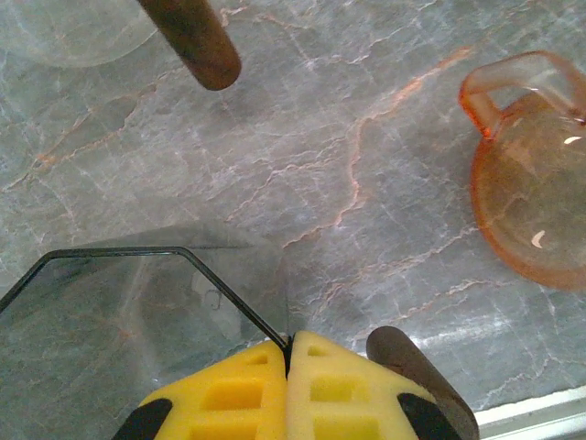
the spot at (484, 125) distance from viewpoint	6.4 inches
the spot at (217, 234) distance from viewpoint	7.5 inches
the spot at (492, 297) distance from viewpoint	7.6 inches
